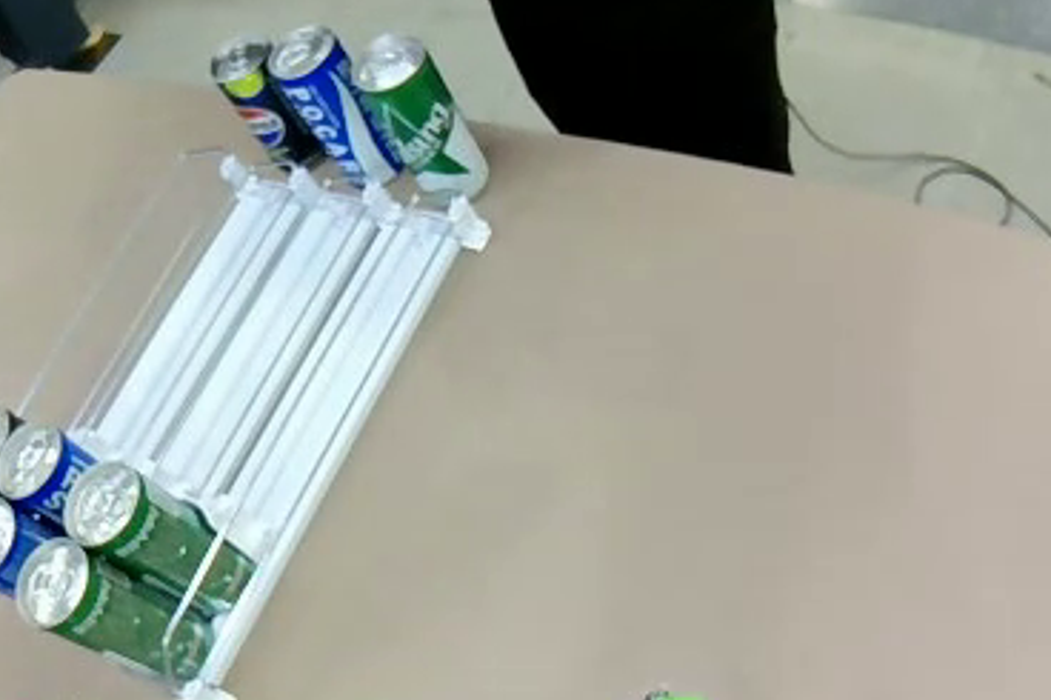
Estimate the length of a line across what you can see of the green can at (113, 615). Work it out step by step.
True size ≈ 4.5 cm
Edges: (96, 649), (131, 580)
Size in the image = sqrt((131 - 96)^2 + (649 - 580)^2) = 77 px
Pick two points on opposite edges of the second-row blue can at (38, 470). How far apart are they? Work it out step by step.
True size ≈ 5.2 cm
Edges: (17, 506), (61, 433)
Size in the image = sqrt((61 - 17)^2 + (506 - 433)^2) = 85 px
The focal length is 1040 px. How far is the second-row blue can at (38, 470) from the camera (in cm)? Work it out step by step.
Depth = focal length * true size / size in the image = 1040 * 5.2 / 85 = 63.6 cm
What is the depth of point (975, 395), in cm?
52.5
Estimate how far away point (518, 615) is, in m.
0.586
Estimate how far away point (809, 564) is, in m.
0.528
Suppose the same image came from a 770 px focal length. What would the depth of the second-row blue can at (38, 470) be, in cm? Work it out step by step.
Depth = focal length * true size / size in the image = 770 * 5.2 / 85 = 47.1 cm
